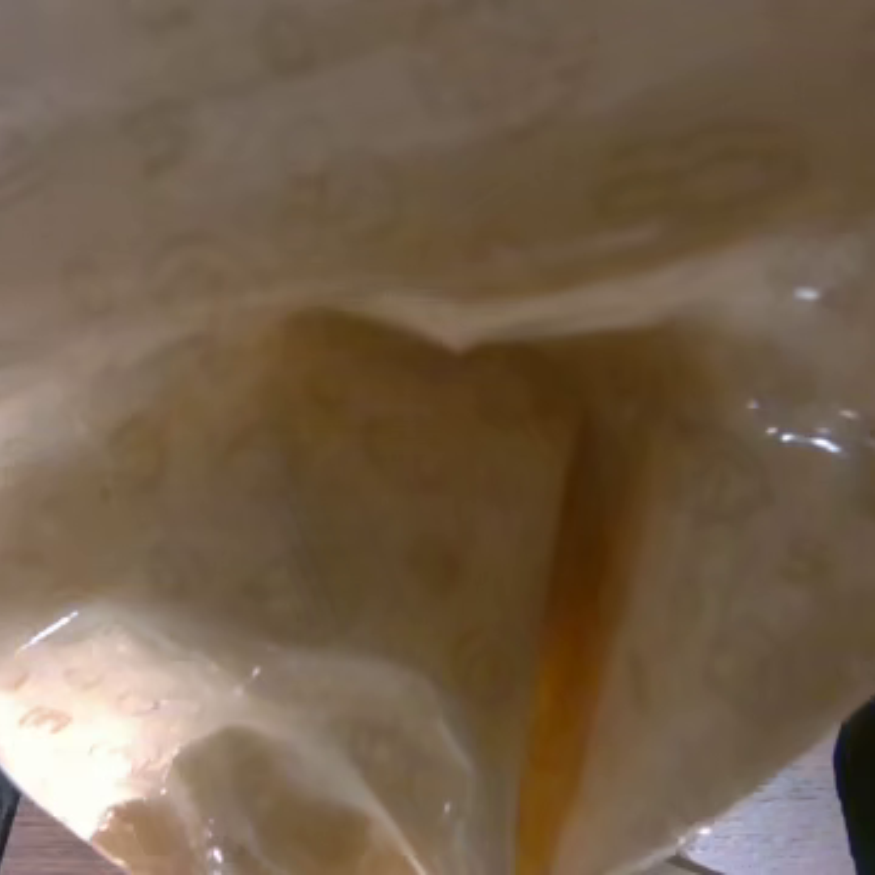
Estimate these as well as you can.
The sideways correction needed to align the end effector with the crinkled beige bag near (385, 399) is 0.3 cm to the left.
